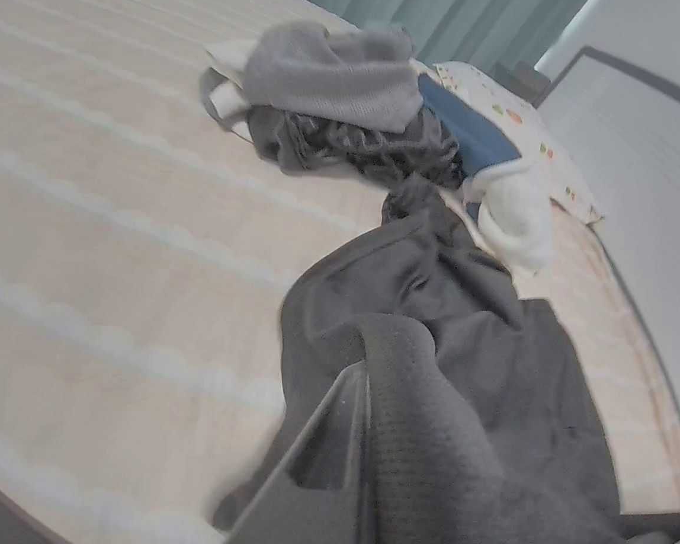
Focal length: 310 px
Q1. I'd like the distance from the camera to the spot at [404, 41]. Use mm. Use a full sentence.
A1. The range from the camera to the spot at [404, 41] is 255mm.

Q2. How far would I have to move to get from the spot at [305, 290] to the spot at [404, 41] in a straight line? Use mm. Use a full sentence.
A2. The distance of the spot at [305, 290] from the spot at [404, 41] is about 267mm.

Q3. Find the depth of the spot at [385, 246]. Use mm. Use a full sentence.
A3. The distance from the camera to the spot at [385, 246] comes out to 228mm.

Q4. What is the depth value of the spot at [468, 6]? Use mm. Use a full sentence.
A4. The spot at [468, 6] sits 972mm from the camera.

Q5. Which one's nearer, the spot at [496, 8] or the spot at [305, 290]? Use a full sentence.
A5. In the depth comparison of the spot at [496, 8] and the spot at [305, 290], the closer one is the spot at [305, 290].

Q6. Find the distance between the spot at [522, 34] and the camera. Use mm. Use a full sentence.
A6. The distance from the camera to the spot at [522, 34] comes out to 1015mm.

